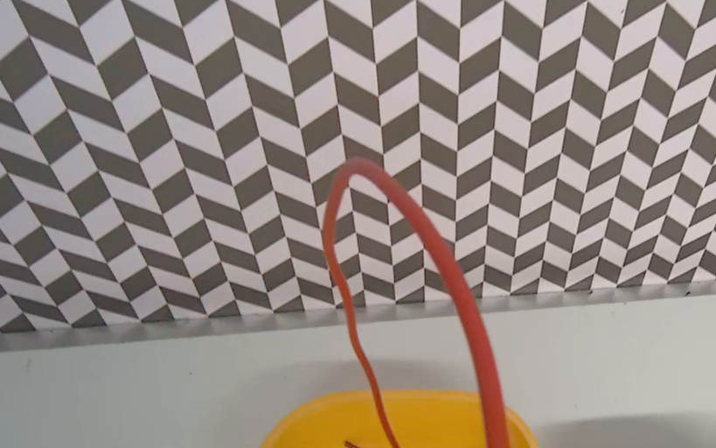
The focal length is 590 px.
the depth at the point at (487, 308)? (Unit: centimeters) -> It's about 50.5 centimeters away.
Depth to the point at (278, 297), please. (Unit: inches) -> Depth: 20.3 inches.
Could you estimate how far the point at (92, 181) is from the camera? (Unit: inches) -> 17.6 inches.
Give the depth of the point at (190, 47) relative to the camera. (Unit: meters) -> Roughly 0.384 meters from the viewpoint.
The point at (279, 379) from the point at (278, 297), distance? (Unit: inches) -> Approximately 2.7 inches.
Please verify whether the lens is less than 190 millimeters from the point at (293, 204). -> no
